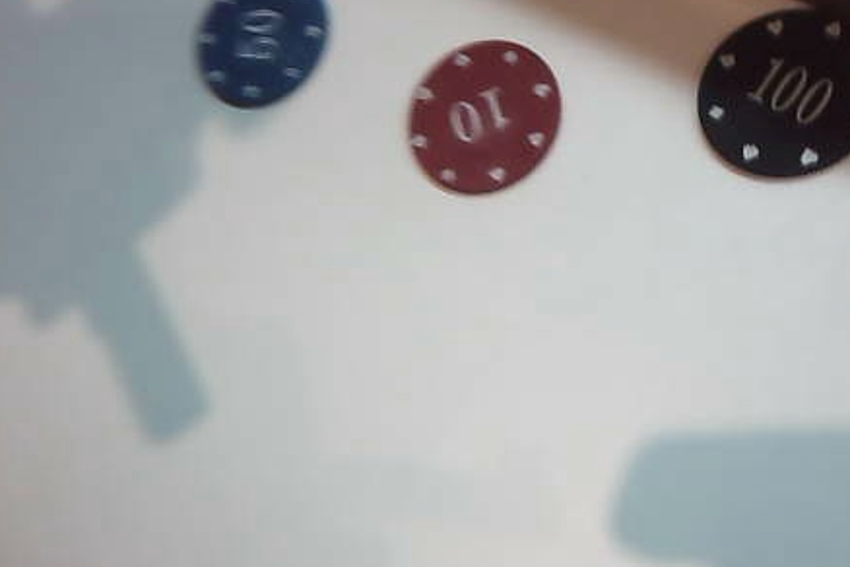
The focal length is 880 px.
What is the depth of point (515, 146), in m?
0.210
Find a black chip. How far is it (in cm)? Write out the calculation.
Pixel: (790, 92)
Endpoints: (791, 10), (791, 175)
Apparent size = 175 - 10 = 165 px
True size ≈ 3.8 cm
Depth = focal length × true size / apparent size = 880 × 3.8 / 165 = 20.3 cm
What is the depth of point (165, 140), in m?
0.241
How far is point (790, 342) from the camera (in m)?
0.186
